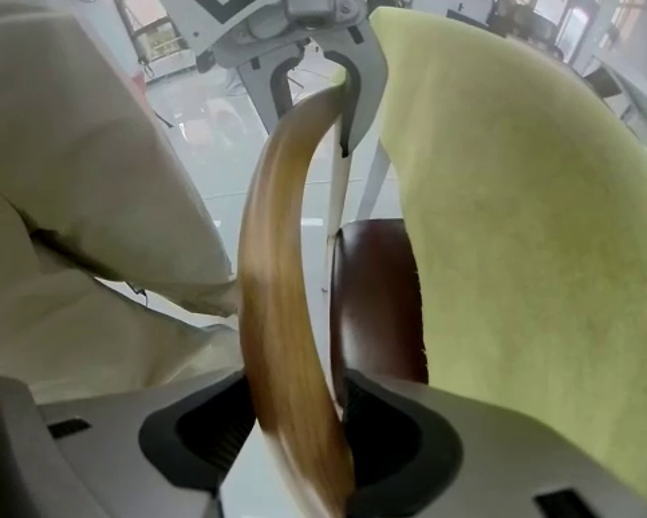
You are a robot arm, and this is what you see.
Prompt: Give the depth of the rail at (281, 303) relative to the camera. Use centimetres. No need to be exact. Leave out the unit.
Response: 8

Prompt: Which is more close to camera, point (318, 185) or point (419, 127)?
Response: point (419, 127)

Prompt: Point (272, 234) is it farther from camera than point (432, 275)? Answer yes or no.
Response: No.

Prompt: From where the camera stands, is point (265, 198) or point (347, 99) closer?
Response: point (265, 198)

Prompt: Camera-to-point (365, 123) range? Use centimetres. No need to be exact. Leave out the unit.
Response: 16

